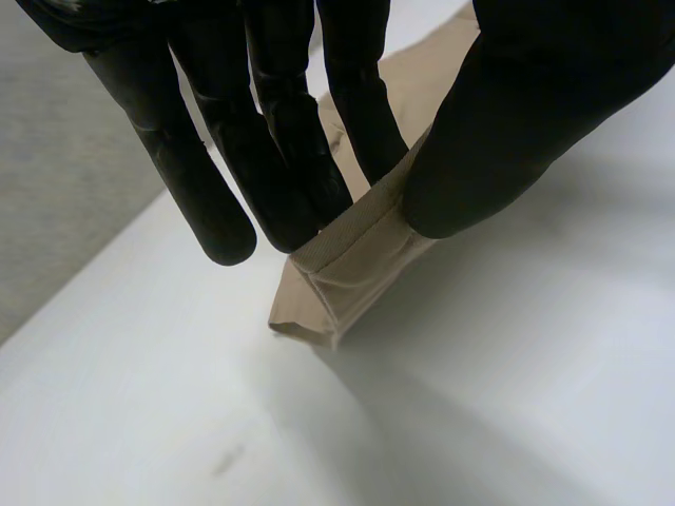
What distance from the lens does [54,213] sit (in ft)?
2.206

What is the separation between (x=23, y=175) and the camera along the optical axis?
2.084ft

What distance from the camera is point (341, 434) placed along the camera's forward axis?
26.6 centimetres

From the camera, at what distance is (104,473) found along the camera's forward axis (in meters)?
0.346

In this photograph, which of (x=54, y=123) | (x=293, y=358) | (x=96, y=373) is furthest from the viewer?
(x=54, y=123)

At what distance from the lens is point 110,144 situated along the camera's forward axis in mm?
695

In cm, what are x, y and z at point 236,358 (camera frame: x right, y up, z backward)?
(-8.7, -8.8, -35.5)

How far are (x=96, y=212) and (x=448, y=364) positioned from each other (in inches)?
26.65

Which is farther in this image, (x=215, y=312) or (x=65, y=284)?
(x=65, y=284)

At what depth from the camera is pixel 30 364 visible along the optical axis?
22.24 inches

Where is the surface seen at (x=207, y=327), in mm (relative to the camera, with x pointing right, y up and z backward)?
(-129, -70, -406)

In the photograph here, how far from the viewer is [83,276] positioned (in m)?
0.688

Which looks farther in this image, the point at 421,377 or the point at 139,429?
the point at 139,429

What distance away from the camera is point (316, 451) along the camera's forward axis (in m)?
0.267

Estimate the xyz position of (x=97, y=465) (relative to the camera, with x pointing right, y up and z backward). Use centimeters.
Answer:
(-21.0, -18.2, -35.7)

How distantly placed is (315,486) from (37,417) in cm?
38.2

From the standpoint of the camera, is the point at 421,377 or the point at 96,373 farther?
the point at 96,373

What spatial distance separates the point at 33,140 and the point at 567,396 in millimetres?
763

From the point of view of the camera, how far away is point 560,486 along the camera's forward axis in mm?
198

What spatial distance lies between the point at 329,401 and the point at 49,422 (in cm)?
34.9

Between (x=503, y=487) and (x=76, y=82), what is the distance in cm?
76.6

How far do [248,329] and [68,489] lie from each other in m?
0.205

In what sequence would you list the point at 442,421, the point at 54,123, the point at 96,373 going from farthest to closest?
1. the point at 54,123
2. the point at 96,373
3. the point at 442,421
